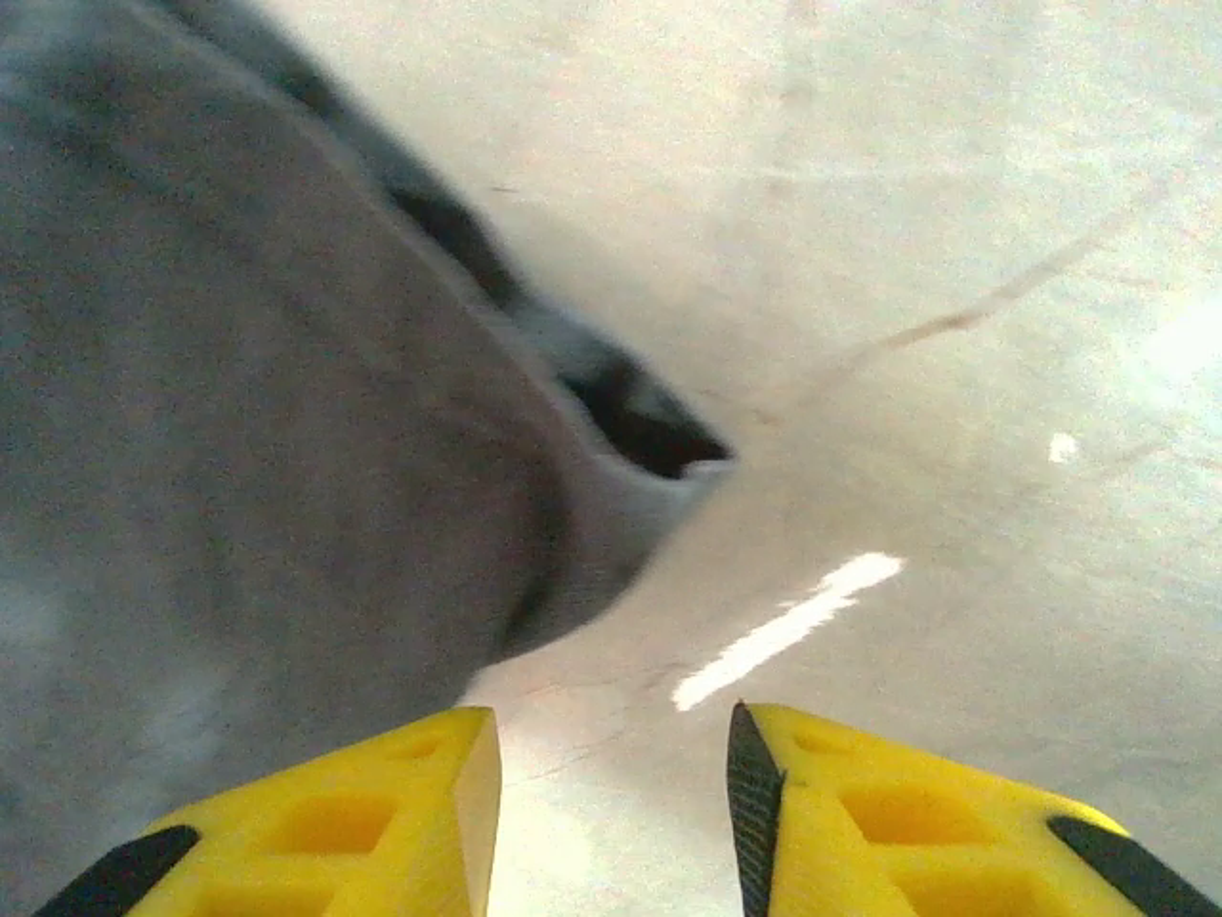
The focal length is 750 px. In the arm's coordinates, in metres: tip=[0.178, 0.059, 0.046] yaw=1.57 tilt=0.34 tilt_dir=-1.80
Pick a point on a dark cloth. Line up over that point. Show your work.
Dark cloth: at (319, 472)
Going straight down, the gripper lands at: (682, 597)
Gap right in the picture ≈ -0.064 m
Gap up in the picture ≈ 0.017 m
Picture right, in the arm's axes = (cos(yaw), sin(yaw)) = (cos(1.57), sin(1.57)) = (0.001, 1.000)
Picture up, in the arm's axes = (-sin(yaw), cos(yaw)) = (-1.000, 0.001)
Move = gap right · picture right + gap up · picture up = -0.064 · (0.001, 1.000) + 0.017 · (-1.000, 0.001) = (-0.017, -0.064) m
Target = tip + move = (0.178, 0.059) + (-0.017, -0.064) = (0.161, -0.005) m
Distance to move = √((-0.017)² + (-0.064)²) = 0.066 m
Lined up before the move (within 0.02 m)? 0.066 ≥ 0.02, so no
